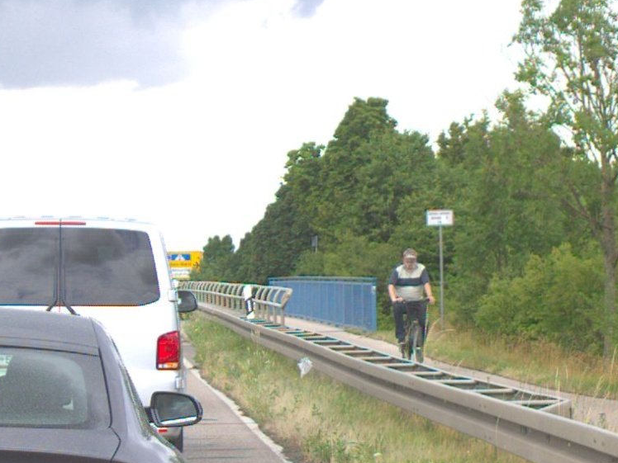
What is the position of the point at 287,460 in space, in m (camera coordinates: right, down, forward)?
(-0.18, 1.90, 23.60)

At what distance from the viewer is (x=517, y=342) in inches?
1961

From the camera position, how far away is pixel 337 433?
2506cm

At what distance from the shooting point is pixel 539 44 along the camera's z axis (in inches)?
1719

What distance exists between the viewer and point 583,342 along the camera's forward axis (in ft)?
157

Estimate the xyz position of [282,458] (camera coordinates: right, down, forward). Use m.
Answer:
(-0.22, 1.92, 24.09)

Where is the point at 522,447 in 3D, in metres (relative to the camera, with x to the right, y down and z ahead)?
(1.28, 1.29, 17.03)

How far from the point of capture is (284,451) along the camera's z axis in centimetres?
2477

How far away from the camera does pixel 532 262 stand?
57617 millimetres

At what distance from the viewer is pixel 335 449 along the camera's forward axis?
23389 mm

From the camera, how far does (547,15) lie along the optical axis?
4328cm

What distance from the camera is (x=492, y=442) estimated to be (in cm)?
2112
